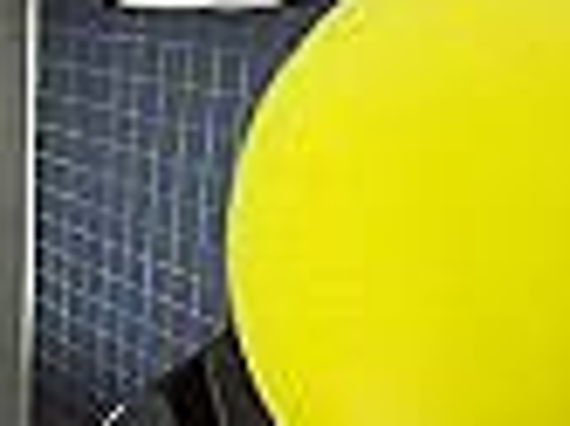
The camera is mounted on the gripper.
The camera is separated from pixel (x=175, y=388) by 51.9 cm.
Pixel (x=17, y=161) and pixel (x=85, y=285) sit about 25.1 cm from each other.
The depth gap between pixel (x=250, y=92) and the farther pixel (x=106, y=250) is 22.7 cm.
Measured in 3D, the distance from pixel (x=154, y=326) to pixel (x=106, y=250) is 15.5 cm.
